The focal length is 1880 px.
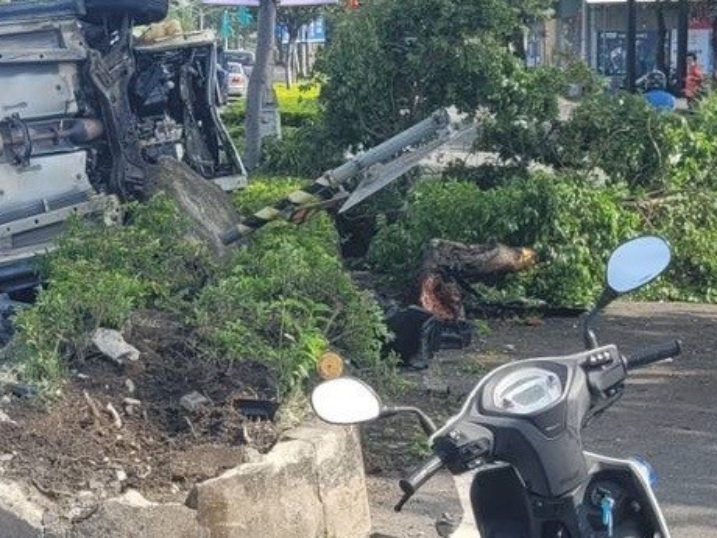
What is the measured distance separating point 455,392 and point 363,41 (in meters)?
7.72

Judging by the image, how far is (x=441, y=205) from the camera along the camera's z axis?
13.7 m

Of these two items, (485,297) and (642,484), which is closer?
(642,484)

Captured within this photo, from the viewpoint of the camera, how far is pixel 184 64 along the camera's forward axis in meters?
14.5

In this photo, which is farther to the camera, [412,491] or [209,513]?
[209,513]

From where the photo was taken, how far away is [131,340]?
8.92 metres

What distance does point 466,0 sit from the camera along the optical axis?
55.4ft

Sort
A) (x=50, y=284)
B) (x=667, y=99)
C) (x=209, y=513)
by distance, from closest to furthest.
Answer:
(x=209, y=513) < (x=50, y=284) < (x=667, y=99)

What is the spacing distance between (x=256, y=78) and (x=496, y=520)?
78.5 feet

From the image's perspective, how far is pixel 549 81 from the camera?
49.4 feet

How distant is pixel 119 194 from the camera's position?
13.3 m

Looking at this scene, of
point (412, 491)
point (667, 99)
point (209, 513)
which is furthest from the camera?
point (667, 99)

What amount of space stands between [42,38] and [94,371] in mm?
5083

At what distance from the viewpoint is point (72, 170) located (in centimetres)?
1313

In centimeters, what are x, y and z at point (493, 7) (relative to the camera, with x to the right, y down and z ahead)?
(118, -229, 1678)

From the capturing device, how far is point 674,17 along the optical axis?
179 feet

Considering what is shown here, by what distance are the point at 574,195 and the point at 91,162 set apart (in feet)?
11.3

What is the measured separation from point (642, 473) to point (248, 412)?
4.12m

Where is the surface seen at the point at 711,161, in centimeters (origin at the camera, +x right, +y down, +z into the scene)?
(267, -81, 1446)

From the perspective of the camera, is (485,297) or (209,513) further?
(485,297)

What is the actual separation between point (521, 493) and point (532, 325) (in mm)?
8693

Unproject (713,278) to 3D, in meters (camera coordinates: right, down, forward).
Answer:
(2.57, 0.07, 13.81)

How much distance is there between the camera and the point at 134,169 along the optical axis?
44.4ft
